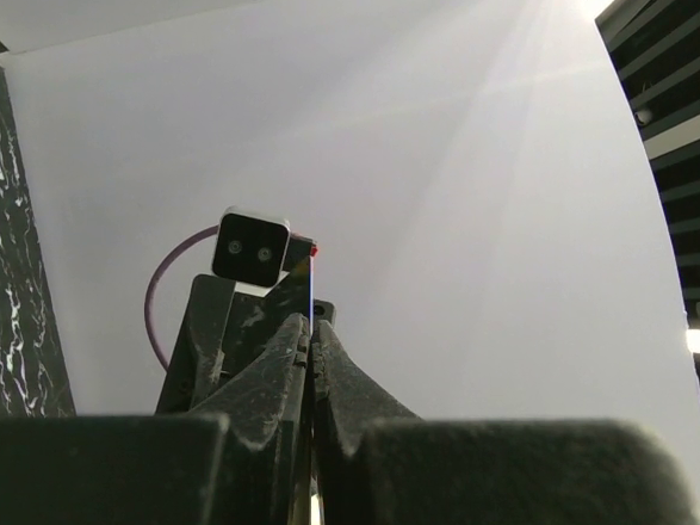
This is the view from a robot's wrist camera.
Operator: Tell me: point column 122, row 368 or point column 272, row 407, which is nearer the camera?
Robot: Of point column 122, row 368 and point column 272, row 407, the one in front from the camera's view is point column 272, row 407.
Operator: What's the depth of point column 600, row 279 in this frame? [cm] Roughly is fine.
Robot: In camera coordinates, point column 600, row 279 has a depth of 83 cm.
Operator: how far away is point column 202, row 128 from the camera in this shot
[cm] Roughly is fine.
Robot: From the viewpoint of this photo, point column 202, row 128 is 82 cm away.
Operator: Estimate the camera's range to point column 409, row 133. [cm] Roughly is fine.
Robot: Measured from the camera, point column 409, row 133 is 83 cm away.
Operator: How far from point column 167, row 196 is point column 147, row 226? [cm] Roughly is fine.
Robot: The Euclidean distance from point column 147, row 226 to point column 167, row 196 measures 6 cm.
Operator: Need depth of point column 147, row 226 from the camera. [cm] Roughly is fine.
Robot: In this image, the depth of point column 147, row 226 is roughly 79 cm.
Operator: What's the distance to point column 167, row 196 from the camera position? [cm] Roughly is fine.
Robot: The distance from the camera to point column 167, row 196 is 80 cm.
